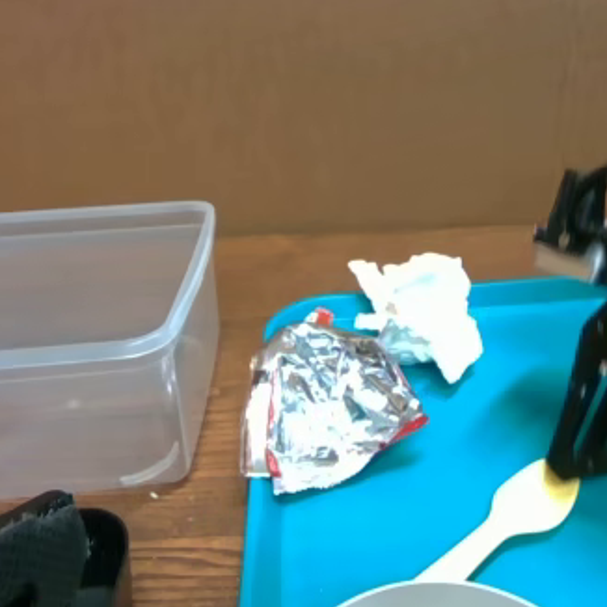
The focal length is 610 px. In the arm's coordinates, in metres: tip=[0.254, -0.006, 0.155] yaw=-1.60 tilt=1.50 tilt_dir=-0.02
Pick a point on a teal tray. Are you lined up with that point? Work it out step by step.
Teal tray: at (343, 540)
Going straight down, the gripper lands: below the image
Error right in the image ~ -0.018 m
Error up in the image ~ 0.130 m
Image right, in the arm's axes = (cos(yaw), sin(yaw)) = (cos(-1.60), sin(-1.60)) = (-0.029, -1.000)
Image up, in the arm's axes = (-sin(yaw), cos(yaw)) = (1.000, -0.029)
Move = error right * image right + error up * image up = -0.018 * (-0.029, -1.000) + 0.130 * (1.000, -0.029) = (0.131, 0.014) m
New position = tip + move = (0.254, -0.006) + (0.131, 0.014) = (0.385, 0.008) m
Distance to move = sqrt(0.131**2 + 0.014**2) = 0.132 m
Lined up (within 0.02 m)? 0.132 >= 0.02, so no
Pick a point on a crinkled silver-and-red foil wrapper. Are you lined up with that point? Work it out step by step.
Crinkled silver-and-red foil wrapper: at (330, 412)
Going straight down, the gripper lands: below the image
Error right in the image ~ -0.025 m
Error up in the image ~ 0.183 m
Image right, in the arm's axes = (cos(yaw), sin(yaw)) = (cos(-1.60), sin(-1.60)) = (-0.029, -1.000)
Image up, in the arm's axes = (-sin(yaw), cos(yaw)) = (1.000, -0.029)
Move = error right * image right + error up * image up = -0.025 * (-0.029, -1.000) + 0.183 * (1.000, -0.029) = (0.184, 0.020) m
New position = tip + move = (0.254, -0.006) + (0.184, 0.020) = (0.438, 0.014) m
Distance to move = sqrt(0.184**2 + 0.020**2) = 0.185 m
Lined up (within 0.02 m)? 0.185 >= 0.02, so no
